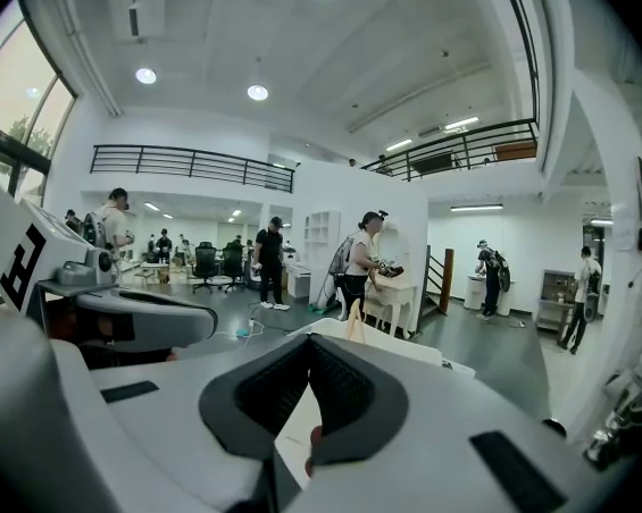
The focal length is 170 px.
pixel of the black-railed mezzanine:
(181, 164)
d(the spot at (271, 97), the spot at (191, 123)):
2.43 meters.
